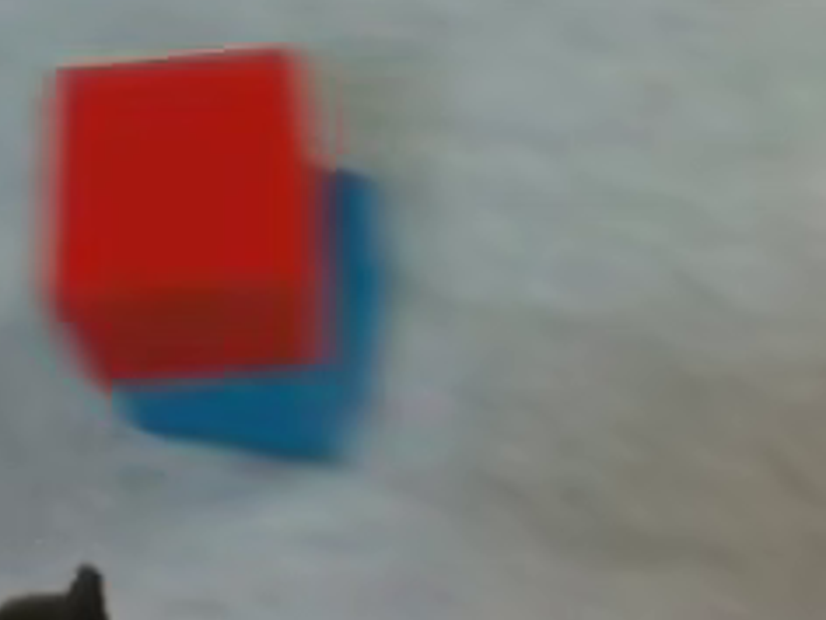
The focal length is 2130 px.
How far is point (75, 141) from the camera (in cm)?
32.6
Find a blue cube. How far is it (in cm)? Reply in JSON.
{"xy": [281, 411], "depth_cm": 36.6}
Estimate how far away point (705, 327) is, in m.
0.394
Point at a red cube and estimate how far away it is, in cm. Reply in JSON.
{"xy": [187, 183], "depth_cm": 32.2}
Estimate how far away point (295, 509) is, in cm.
38.1
